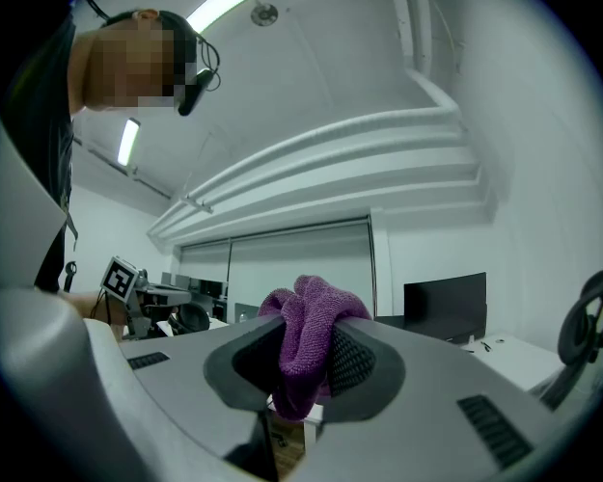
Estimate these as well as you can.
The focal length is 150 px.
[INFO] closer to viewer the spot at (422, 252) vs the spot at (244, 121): The spot at (422, 252)
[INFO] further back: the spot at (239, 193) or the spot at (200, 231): The spot at (200, 231)
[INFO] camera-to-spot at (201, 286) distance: 2.07 metres
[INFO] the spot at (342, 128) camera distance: 0.65 metres
